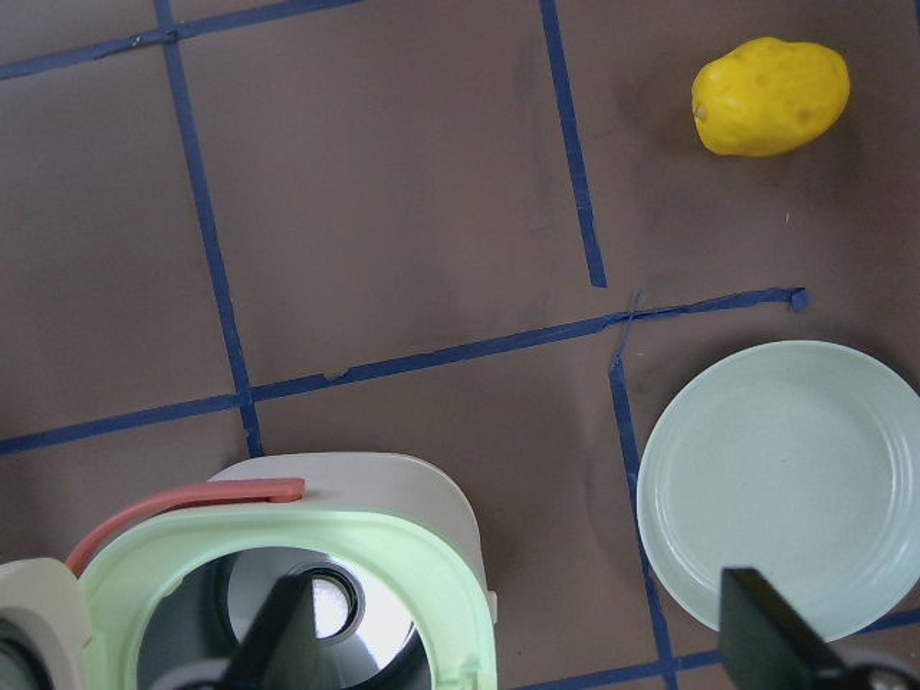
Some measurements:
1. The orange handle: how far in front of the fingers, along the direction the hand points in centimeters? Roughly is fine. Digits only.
14
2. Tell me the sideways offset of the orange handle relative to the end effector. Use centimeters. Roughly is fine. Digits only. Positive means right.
-9
